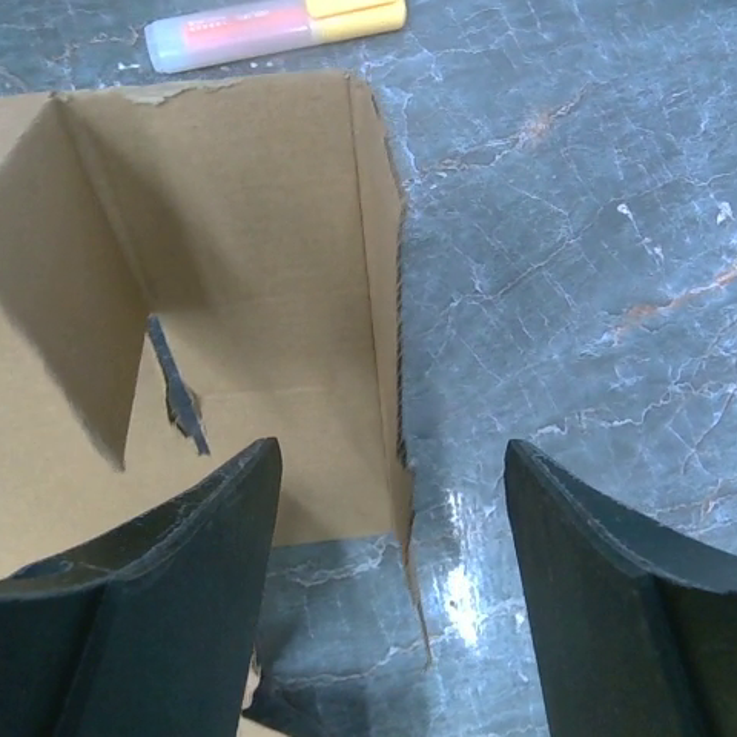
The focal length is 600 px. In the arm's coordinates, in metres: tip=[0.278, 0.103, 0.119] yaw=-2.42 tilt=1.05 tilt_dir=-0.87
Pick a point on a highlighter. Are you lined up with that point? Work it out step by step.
Highlighter: pixel (267, 26)
Spot straight below the gripper: (388, 462)
Gap right in the picture: about -0.053 m
Gap up in the picture: about 0.193 m
Picture right, in the arm's axes = (cos(yaw), sin(yaw)) = (cos(-2.42), sin(-2.42)) = (-0.751, -0.661)
Picture up, in the arm's axes = (-sin(yaw), cos(yaw)) = (0.661, -0.751)
Move = gap right * picture right + gap up * picture up = -0.053 * (-0.751, -0.661) + 0.193 * (0.661, -0.751) = (0.167, -0.110) m
Goal = tip + move = (0.278, 0.103) + (0.167, -0.110) = (0.445, -0.007) m
Distance to move = sqrt(0.167^2 + (-0.110)^2) = 0.200 m
Lined up (within 0.02 m)? 0.200 >= 0.02, so no
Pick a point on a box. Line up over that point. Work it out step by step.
Box: pixel (237, 172)
Spot straight below the gripper: (388, 462)
Gap right in the picture: about -0.034 m
Gap up in the picture: about 0.062 m
Picture right, in the arm's axes = (cos(yaw), sin(yaw)) = (cos(-2.42), sin(-2.42)) = (-0.751, -0.661)
Picture up, in the arm's axes = (-sin(yaw), cos(yaw)) = (0.661, -0.751)
Move = gap right * picture right + gap up * picture up = -0.034 * (-0.751, -0.661) + 0.062 * (0.661, -0.751) = (0.067, -0.024) m
Goal = tip + move = (0.278, 0.103) + (0.067, -0.024) = (0.345, 0.079) m
Distance to move = sqrt(0.067^2 + (-0.024)^2) = 0.071 m
Lined up already (within 0.02 m)? 0.071 >= 0.02, so no
